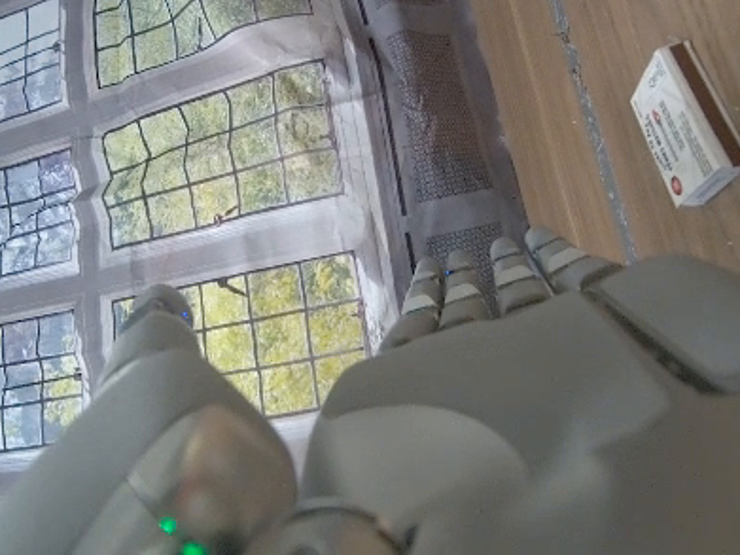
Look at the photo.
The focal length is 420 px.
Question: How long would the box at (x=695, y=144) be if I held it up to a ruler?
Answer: 6 centimetres

